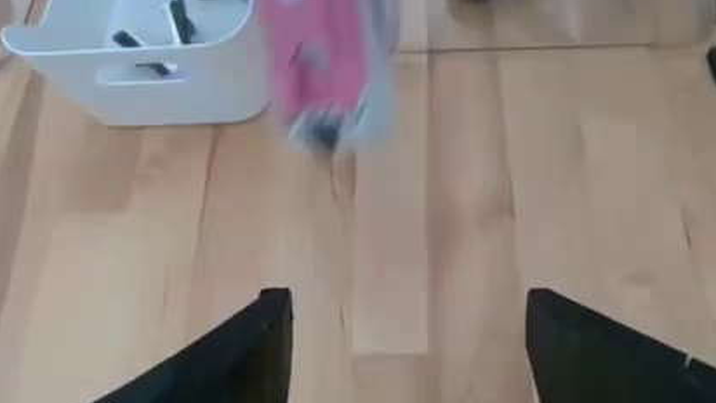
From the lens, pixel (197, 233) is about 33 cm away.
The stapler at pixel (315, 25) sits 18 cm from the camera.
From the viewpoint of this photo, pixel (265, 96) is 36 cm away.
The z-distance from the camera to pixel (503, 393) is 28 cm.
